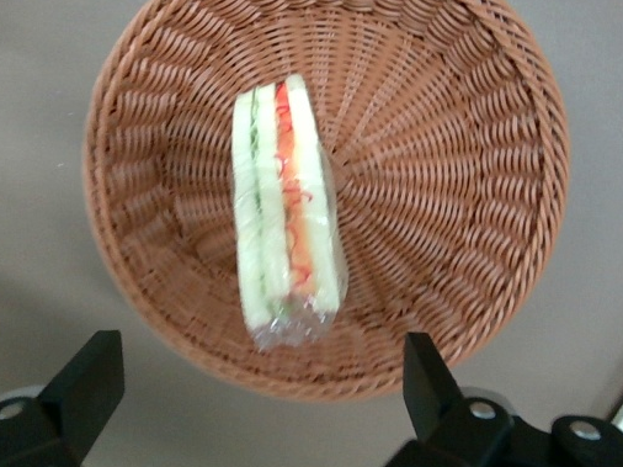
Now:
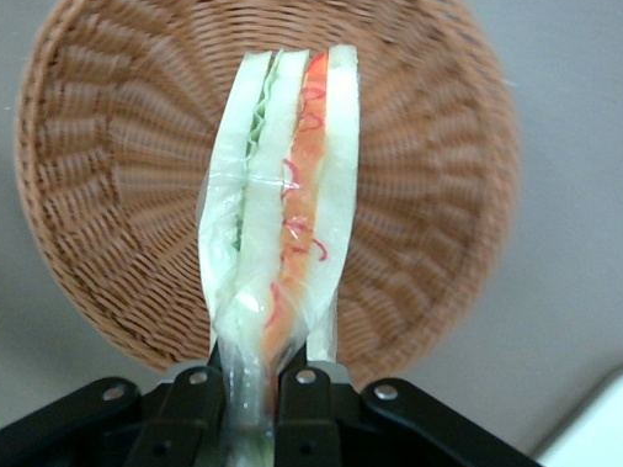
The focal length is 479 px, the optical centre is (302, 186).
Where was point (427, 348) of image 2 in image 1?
[511, 313]
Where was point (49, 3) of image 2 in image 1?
[88, 57]
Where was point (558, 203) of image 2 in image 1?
[597, 157]
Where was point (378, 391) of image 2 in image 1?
on the gripper
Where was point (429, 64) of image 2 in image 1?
[462, 49]
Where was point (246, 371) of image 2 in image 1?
moved
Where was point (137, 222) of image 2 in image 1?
[204, 250]
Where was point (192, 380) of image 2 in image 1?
on the gripper
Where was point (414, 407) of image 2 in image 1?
on the gripper
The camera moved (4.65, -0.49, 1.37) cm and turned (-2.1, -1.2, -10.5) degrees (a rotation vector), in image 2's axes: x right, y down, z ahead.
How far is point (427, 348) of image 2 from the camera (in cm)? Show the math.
Match in image 1: (511, 313)
Lens distortion: small
With the camera's turn undone = (511, 313) rotated by (2.1, 1.2, 10.5) degrees = (496, 332)
Parallax in x = 496 - 427 = 69 px
Pixels from centre = 496 - 302 = 194 px
Depth = (focal length * move right - pixels from centre * move ahead) / parallax = (479 * 4.65 - 194 * 1.37) / 69 = (2227.35 - 265.78) / 69 = 1961.57 / 69 = 28.4 cm
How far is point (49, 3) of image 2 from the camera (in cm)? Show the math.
Match in image 1: (88, 57)
Lens distortion: small
With the camera's turn undone = (88, 57) rotated by (2.1, 1.2, 10.5) degrees = (126, 3)
Parallax in x = 126 - 49 = 77 px
Pixels from centre = 126 - 302 = -176 px
Depth = (focal length * move right - pixels from centre * move ahead) / parallax = (479 * 4.65 - (-176) * 1.37) / 77 = (2227.35 - (-241.12)) / 77 = 2468.47 / 77 = 32.1 cm
